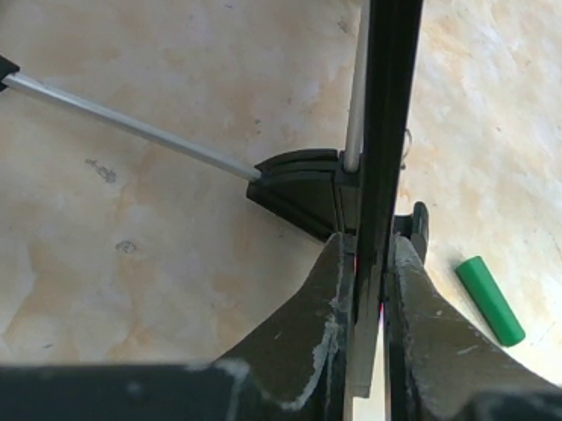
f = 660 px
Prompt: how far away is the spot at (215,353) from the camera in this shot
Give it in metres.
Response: roughly 0.204 metres

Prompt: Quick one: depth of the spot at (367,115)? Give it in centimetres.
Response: roughly 8.8 centimetres

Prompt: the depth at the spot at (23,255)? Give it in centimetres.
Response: roughly 18.6 centimetres

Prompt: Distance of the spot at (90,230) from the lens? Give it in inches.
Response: roughly 7.8 inches

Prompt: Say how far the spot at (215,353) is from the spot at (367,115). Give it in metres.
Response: roughly 0.132 metres

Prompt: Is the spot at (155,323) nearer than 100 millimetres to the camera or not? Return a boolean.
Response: false

